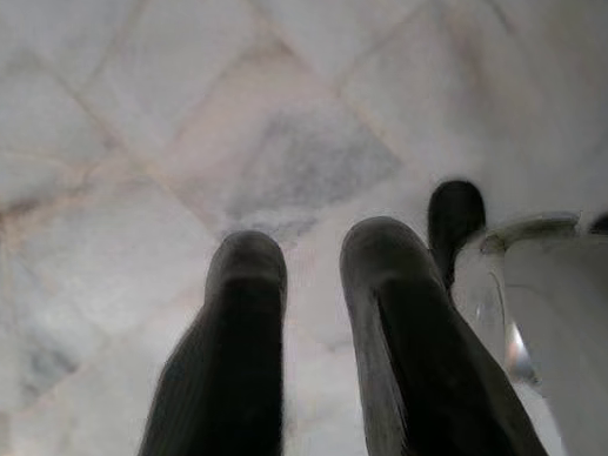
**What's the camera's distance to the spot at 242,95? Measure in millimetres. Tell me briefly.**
Approximately 615 millimeters.

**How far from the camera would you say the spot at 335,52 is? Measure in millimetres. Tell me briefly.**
600 millimeters or so.

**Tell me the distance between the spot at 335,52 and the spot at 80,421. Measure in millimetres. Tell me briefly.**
~645 millimeters

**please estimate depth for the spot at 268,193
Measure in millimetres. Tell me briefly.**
It's roughly 628 millimeters from the lens.

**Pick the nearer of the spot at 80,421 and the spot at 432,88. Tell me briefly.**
Should be the spot at 432,88.

